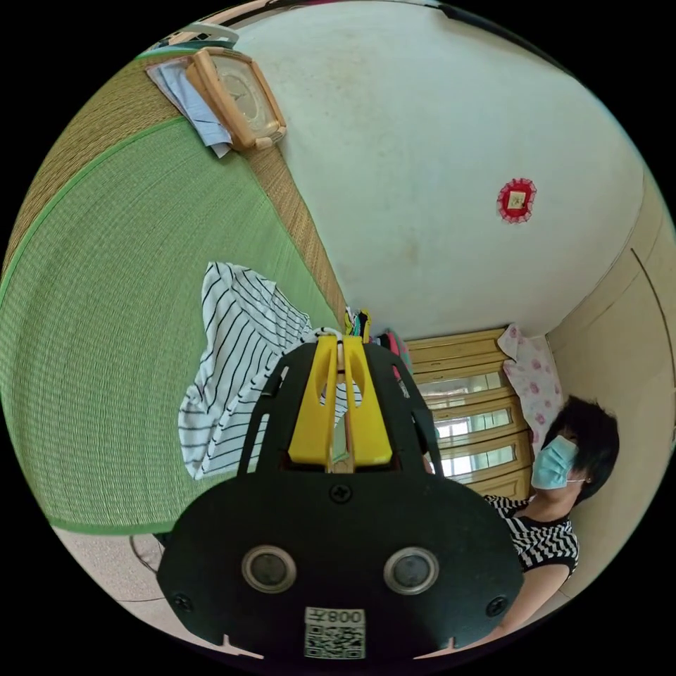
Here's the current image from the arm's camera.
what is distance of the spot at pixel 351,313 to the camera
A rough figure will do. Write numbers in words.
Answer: one hundred fifty-five centimetres
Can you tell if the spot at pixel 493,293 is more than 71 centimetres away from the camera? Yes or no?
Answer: yes
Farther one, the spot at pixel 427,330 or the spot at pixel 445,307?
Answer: the spot at pixel 427,330
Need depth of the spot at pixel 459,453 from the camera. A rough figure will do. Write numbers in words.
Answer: one hundred sixty-six centimetres
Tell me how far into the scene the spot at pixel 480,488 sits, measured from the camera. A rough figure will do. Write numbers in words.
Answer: one hundred forty centimetres
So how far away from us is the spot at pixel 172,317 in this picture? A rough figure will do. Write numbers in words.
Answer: twenty-six centimetres
